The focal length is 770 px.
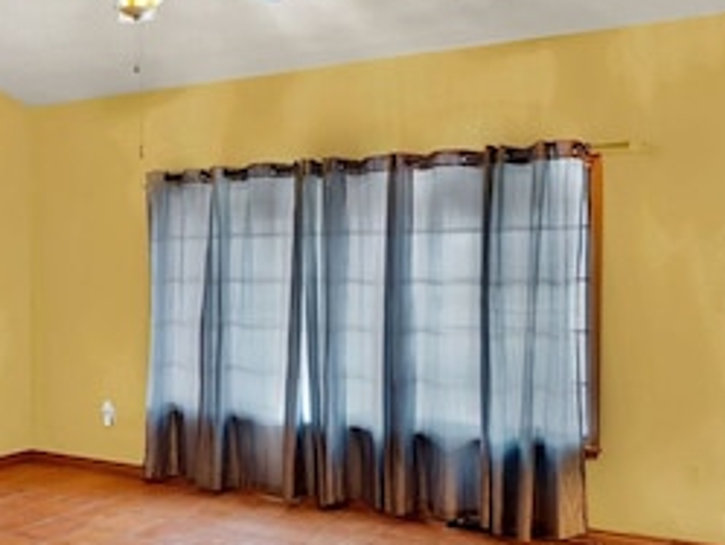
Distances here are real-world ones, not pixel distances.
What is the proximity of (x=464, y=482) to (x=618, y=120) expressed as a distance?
2.11 metres

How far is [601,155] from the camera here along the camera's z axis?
403 cm

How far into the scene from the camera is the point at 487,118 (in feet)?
14.1

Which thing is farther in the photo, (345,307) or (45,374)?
(45,374)

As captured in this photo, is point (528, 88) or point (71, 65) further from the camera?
point (71, 65)

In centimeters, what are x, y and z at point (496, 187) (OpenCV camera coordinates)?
(72, -46, 416)

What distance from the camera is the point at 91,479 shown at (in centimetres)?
539

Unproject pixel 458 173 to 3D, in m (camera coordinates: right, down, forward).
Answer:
(0.53, -0.56, 4.30)

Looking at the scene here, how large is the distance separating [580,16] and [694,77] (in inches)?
25.1

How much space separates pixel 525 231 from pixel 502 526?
1.56 meters

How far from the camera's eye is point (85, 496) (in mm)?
4945

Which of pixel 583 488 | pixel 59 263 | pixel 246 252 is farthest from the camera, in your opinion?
pixel 59 263

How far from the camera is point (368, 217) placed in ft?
14.9

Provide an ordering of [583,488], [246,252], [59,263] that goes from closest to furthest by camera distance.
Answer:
[583,488], [246,252], [59,263]

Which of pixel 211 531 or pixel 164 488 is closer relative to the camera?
pixel 211 531

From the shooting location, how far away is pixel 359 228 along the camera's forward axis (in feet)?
15.0

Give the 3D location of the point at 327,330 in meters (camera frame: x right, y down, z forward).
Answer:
(-0.21, 0.35, 4.67)

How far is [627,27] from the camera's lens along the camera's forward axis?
398cm

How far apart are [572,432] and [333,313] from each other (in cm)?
153

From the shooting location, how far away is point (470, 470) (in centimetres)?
431

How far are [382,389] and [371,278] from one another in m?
0.65

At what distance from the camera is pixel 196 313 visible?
5091 mm

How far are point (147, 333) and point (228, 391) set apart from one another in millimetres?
891
